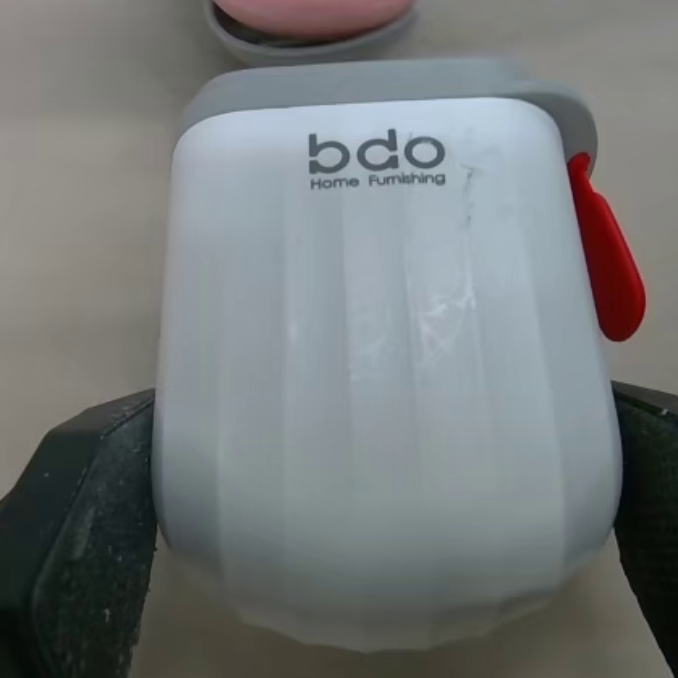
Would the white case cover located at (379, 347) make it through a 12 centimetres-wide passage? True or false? true
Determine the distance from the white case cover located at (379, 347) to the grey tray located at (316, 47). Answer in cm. 12.3
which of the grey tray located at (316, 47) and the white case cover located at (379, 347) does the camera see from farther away grey tray
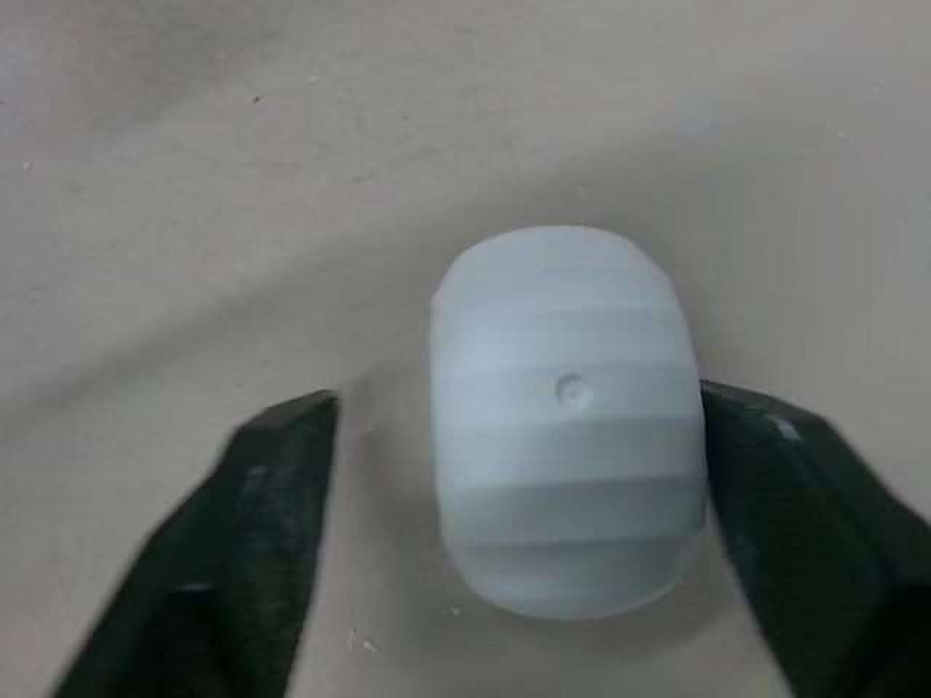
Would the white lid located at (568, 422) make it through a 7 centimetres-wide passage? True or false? true
